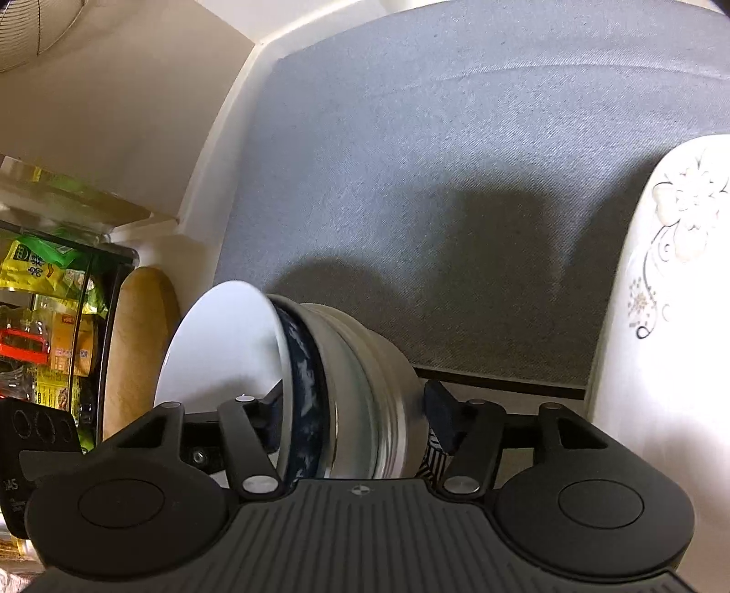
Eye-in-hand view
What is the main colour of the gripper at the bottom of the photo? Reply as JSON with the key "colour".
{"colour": "black"}
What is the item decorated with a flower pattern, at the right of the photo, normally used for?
It looks like a serving dish, normally used for holding or serving food.
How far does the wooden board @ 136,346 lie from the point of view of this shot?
~36.9 centimeters
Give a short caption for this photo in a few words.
Gripper above stacked crockery
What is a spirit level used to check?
It is used to check whether a surface is perfectly horizontal or vertical.
